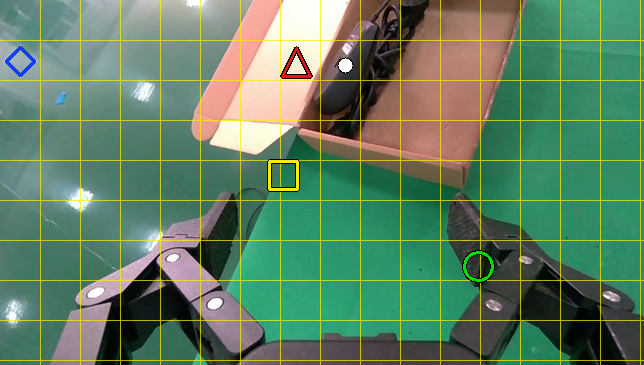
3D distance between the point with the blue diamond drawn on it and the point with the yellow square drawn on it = 79 cm
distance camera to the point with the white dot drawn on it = 34 cm
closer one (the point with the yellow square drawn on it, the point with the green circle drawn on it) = the point with the green circle drawn on it
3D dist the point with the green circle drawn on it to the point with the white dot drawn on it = 27 cm
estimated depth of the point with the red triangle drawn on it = 44 cm
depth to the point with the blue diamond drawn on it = 76 cm
